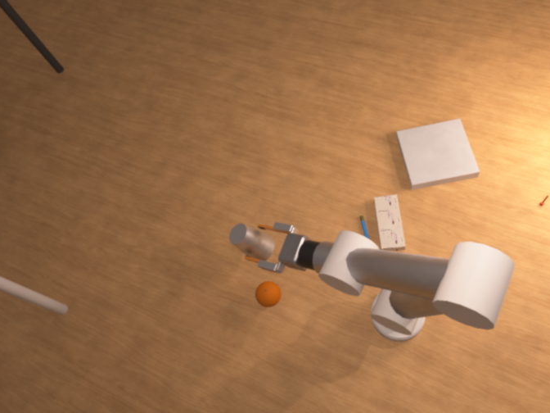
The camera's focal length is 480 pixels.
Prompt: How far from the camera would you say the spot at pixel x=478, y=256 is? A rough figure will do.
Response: 717 mm.

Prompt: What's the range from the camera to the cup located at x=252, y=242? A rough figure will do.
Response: 1174 mm.

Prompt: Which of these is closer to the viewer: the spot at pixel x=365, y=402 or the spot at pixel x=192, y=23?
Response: The spot at pixel x=365, y=402.

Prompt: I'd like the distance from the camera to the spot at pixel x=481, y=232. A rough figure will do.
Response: 1195 mm.

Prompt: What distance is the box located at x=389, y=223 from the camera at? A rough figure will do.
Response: 1228 mm.

